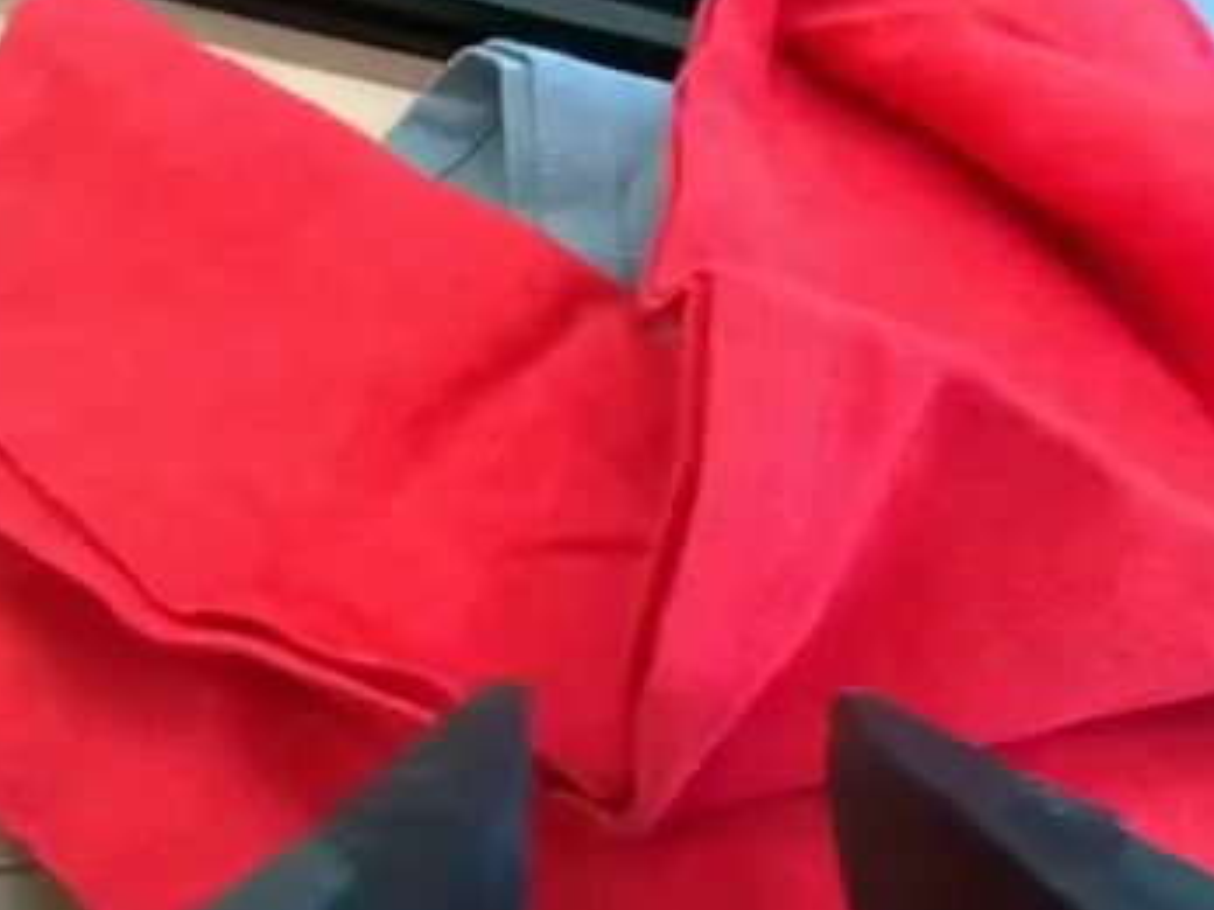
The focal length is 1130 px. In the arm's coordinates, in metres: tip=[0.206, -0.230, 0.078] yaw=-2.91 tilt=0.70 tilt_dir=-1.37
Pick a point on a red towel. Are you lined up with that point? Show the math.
Red towel: at (844, 460)
Going straight down, the gripper lands at: (674, 744)
Gap right in the image ≈ 0.020 m
Gap up in the image ≈ 0.031 m
Image right, in the arm's axes = (cos(yaw), sin(yaw)) = (cos(-2.91), sin(-2.91)) = (-0.973, -0.230)
Image up, in the arm's axes = (-sin(yaw), cos(yaw)) = (0.230, -0.973)
Move = gap right × image right + gap up × image up = 0.020 × (-0.973, -0.230) + 0.031 × (0.230, -0.973) = (-0.012, -0.035) m
New position = tip + move = (0.206, -0.230) + (-0.012, -0.035) = (0.194, -0.265) m
Distance to move = √((-0.012)² + (-0.035)²) = 0.037 m
Lined up (within 0.02 m)? 0.037 ≥ 0.02, so no
